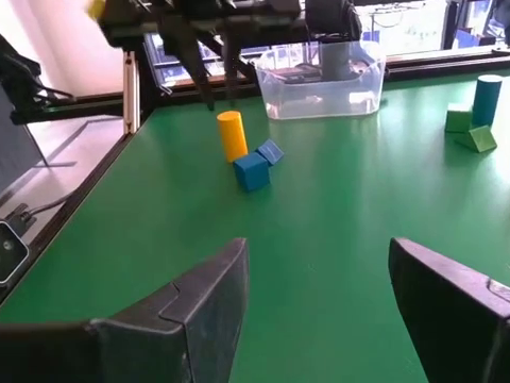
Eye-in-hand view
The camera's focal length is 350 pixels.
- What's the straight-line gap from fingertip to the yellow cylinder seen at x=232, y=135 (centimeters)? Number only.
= 35.1
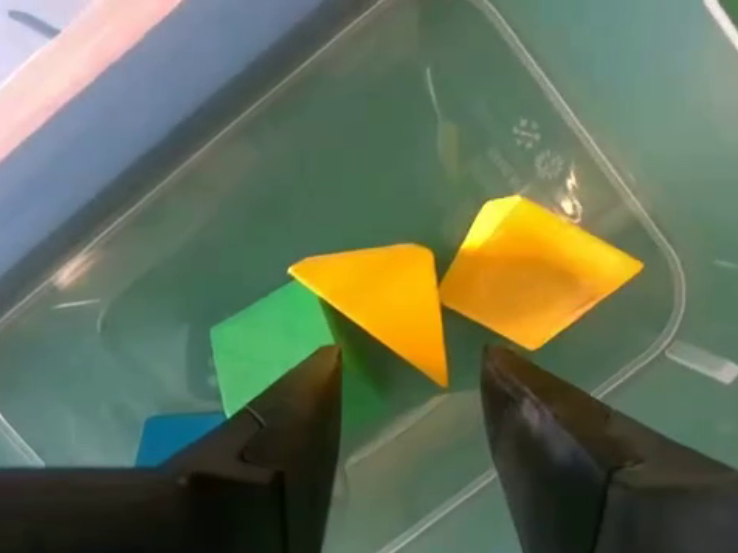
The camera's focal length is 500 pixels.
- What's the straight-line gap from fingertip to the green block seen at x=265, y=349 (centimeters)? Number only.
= 3.7
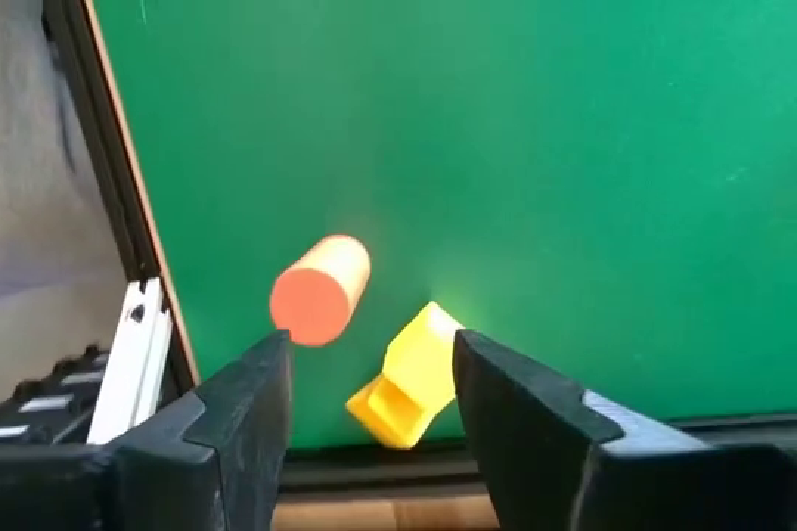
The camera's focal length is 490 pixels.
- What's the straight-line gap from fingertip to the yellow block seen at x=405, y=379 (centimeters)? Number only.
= 10.0
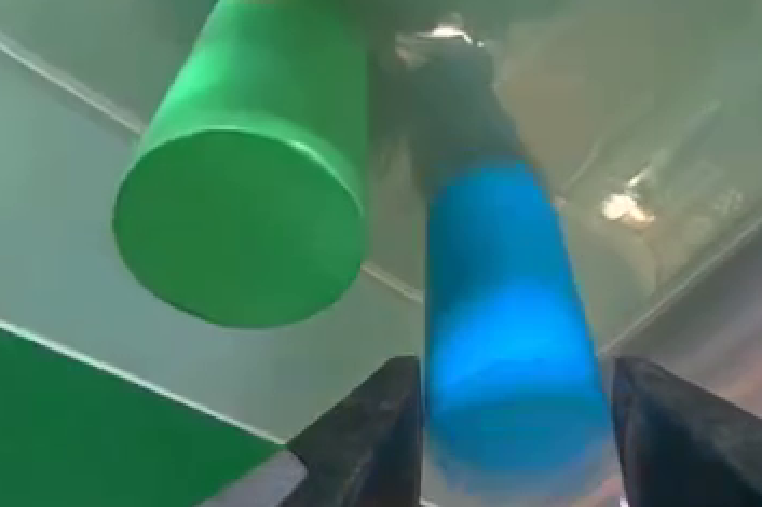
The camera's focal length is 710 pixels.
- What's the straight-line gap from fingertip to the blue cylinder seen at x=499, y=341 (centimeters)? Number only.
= 1.0
